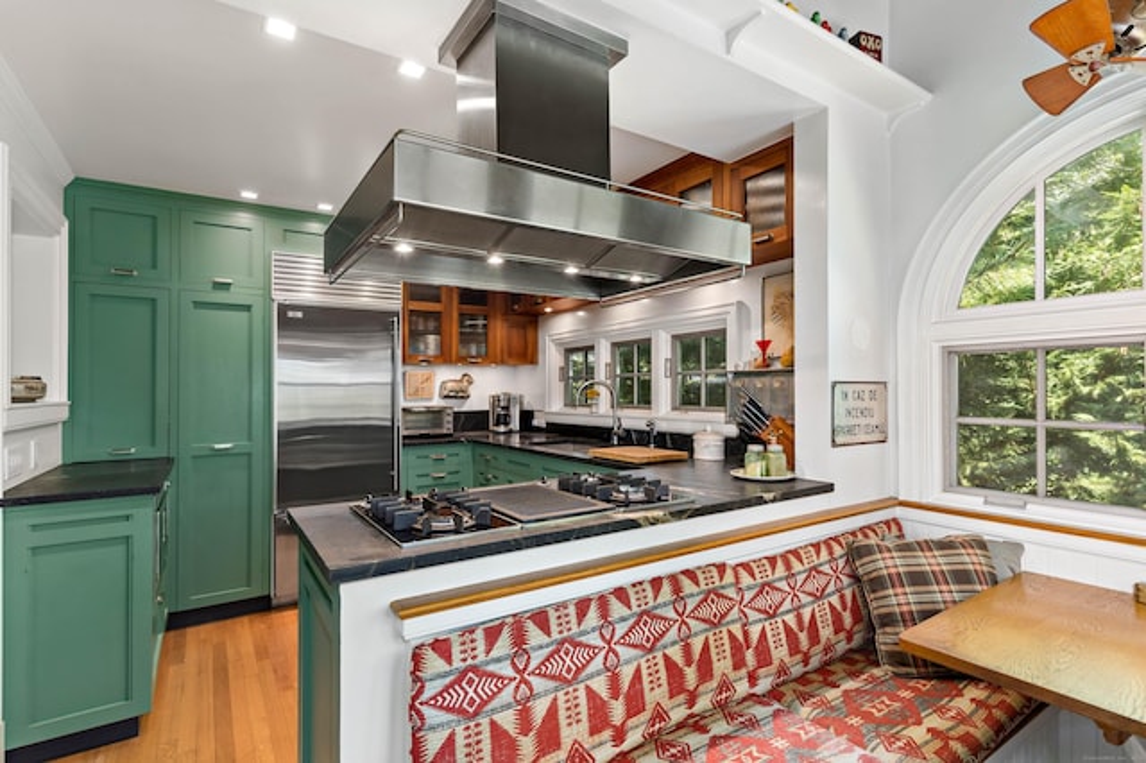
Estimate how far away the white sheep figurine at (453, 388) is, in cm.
483.2
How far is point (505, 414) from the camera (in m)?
5.047
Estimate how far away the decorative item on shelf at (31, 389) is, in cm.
255.3
